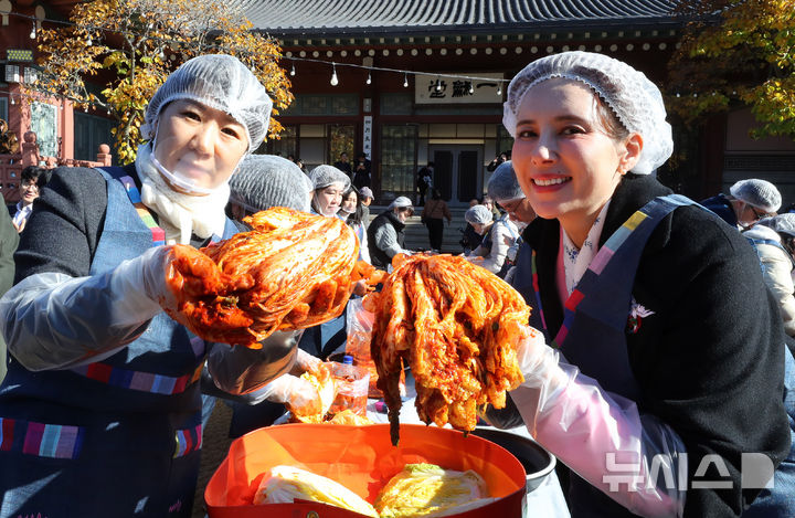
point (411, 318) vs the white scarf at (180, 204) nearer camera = point (411, 318)
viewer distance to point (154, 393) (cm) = 103.3
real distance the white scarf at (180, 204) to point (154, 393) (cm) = 29.4
